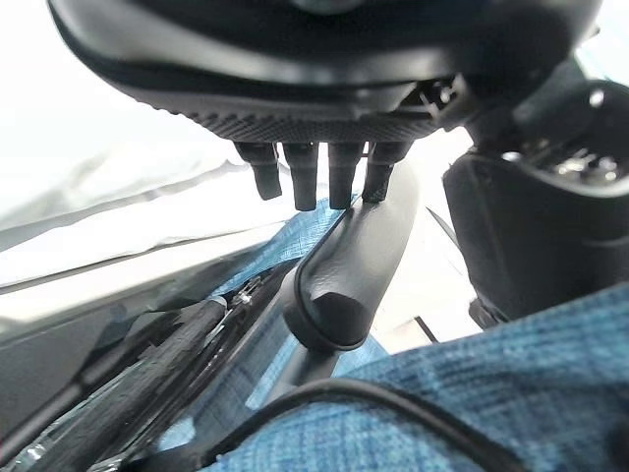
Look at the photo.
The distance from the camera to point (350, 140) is 8.1 centimeters.
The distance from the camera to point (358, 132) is 7.6 centimeters.
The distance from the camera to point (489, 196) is 6.6 centimeters.
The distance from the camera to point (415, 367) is 6.5 centimeters.
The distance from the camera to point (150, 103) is 6.1 centimeters.
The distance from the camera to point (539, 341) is 6.5 centimeters.
